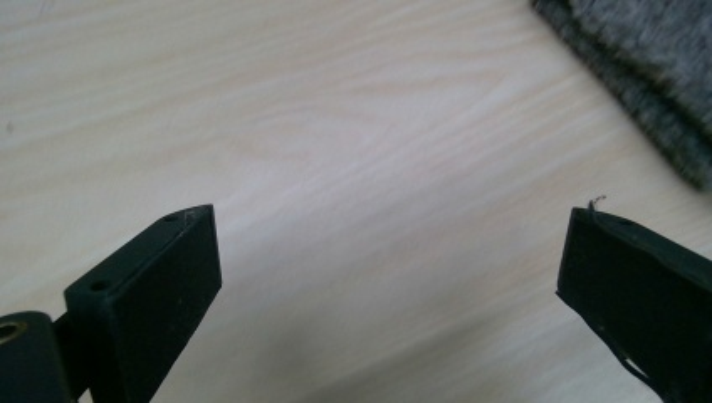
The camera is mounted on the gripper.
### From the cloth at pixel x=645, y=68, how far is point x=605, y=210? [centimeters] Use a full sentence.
The segment joining the cloth at pixel x=645, y=68 and point x=605, y=210 has a length of 7.6 centimeters.

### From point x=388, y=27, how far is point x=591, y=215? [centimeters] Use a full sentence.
The segment joining point x=388, y=27 and point x=591, y=215 has a length of 13.8 centimeters.

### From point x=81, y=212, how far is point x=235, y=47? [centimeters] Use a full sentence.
The segment joining point x=81, y=212 and point x=235, y=47 has a length of 10.0 centimeters.

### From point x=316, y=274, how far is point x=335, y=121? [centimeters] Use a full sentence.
The segment joining point x=316, y=274 and point x=335, y=121 has a length of 6.6 centimeters.

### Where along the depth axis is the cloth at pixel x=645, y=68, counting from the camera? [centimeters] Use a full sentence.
The z-distance from the camera to the cloth at pixel x=645, y=68 is 16.0 centimeters.

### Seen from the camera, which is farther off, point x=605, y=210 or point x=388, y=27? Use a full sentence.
Of point x=605, y=210 and point x=388, y=27, the more remote from the camera is point x=388, y=27.

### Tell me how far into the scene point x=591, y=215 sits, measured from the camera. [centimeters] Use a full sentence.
Measured from the camera, point x=591, y=215 is 8.4 centimeters away.

